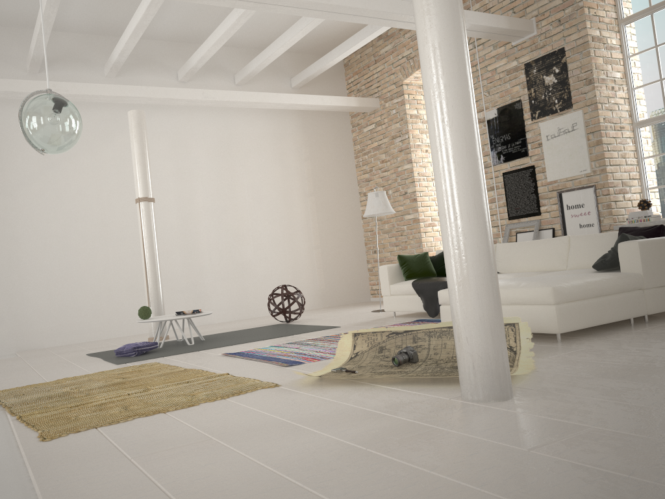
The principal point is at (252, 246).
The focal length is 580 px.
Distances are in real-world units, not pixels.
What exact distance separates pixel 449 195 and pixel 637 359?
164 cm

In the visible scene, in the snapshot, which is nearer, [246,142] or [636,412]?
[636,412]

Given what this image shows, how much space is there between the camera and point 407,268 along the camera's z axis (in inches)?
288

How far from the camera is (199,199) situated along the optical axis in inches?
382

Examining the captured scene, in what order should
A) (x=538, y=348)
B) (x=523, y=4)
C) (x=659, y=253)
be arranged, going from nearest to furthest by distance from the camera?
(x=538, y=348) < (x=659, y=253) < (x=523, y=4)

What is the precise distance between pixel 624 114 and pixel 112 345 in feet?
23.3

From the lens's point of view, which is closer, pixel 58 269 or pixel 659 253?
pixel 659 253

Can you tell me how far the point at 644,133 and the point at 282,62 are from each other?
591 cm

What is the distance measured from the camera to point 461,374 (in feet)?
9.36

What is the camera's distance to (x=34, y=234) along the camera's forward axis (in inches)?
335

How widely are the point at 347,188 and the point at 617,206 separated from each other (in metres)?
4.92

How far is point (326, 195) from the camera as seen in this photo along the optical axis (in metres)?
10.9

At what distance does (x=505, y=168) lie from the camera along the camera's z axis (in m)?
8.16

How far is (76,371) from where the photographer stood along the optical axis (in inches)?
216

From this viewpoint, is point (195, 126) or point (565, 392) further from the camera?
point (195, 126)

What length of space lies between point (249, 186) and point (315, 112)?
2087mm

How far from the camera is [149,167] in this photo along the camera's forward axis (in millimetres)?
7812

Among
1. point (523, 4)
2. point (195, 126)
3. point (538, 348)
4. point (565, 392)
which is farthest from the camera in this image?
point (195, 126)

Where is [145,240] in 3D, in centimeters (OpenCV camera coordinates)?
(-143, -8, 770)

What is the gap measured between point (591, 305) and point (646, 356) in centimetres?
92

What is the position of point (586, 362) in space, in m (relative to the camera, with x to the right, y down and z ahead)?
(1.97, 0.69, 3.41)

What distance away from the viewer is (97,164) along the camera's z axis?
9010 millimetres

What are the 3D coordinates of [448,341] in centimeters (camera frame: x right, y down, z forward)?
(140, 68, 413)
